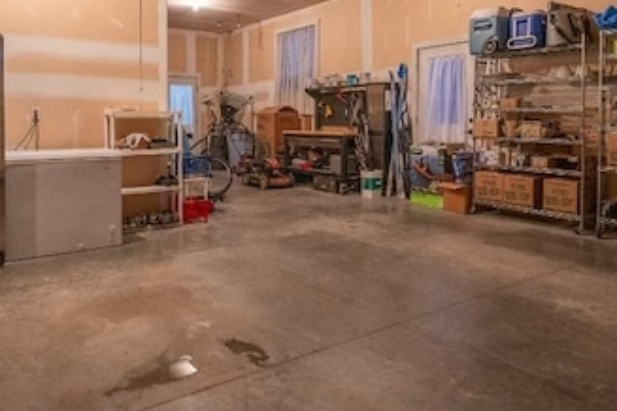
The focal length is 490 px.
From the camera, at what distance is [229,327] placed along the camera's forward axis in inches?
112

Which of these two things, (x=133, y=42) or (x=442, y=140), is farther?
(x=442, y=140)

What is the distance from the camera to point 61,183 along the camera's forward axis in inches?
158

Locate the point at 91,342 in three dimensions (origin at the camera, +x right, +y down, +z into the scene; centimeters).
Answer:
(-116, 70, 261)

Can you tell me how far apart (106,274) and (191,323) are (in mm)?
1188

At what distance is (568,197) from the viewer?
546 cm

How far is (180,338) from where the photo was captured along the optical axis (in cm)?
269

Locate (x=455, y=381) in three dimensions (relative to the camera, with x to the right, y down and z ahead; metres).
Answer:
(0.63, 0.75, 2.37)

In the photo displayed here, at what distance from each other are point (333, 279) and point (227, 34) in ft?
29.7

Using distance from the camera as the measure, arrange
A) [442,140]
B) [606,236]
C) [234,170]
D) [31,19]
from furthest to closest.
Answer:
1. [234,170]
2. [442,140]
3. [606,236]
4. [31,19]

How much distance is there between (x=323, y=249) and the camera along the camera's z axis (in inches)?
177

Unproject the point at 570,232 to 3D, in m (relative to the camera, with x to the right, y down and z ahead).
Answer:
(2.70, 0.22, 5.46)

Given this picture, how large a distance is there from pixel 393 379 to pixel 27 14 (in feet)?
14.7

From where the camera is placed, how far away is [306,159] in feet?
27.8

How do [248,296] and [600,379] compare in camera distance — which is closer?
[600,379]

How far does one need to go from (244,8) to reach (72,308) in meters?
7.39

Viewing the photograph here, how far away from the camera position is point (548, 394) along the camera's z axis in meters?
2.31

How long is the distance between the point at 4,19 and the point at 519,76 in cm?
567

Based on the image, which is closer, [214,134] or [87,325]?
[87,325]

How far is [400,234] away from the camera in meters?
5.15

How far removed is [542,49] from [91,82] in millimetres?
4978

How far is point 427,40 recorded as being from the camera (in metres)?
7.10

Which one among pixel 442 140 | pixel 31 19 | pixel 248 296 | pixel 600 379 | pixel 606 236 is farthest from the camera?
pixel 442 140
